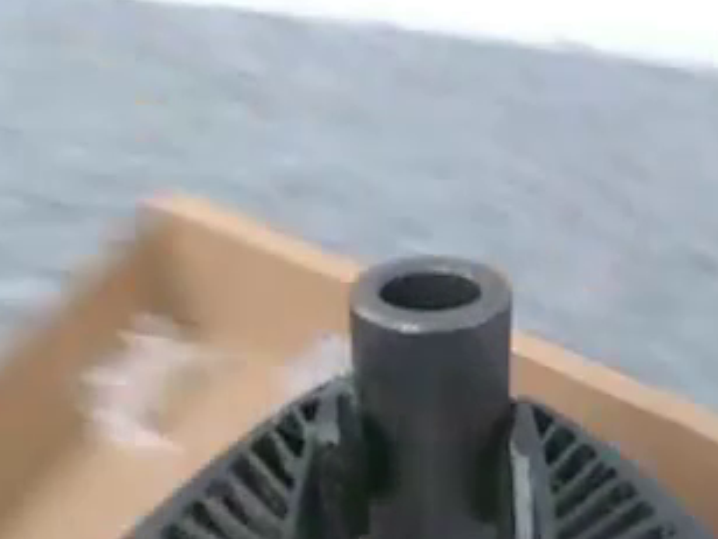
The dark grey cylindrical sleeve at (430, 360) lies at roughly 10.3 centimetres from the camera.
The depth of the surface at (224, 145) is 33.7 centimetres.
The distance from the camera to the surface at (108, 509) comes out to 24.4 centimetres.
Relative to the camera, the surface at (33, 388) sits at a depth of 24.5 centimetres.
The distance between the lens and the surface at (395, 78) is 36.0 centimetres.
The depth gap between the surface at (45, 290) and the farther surface at (565, 120) is 4.6 centimetres.
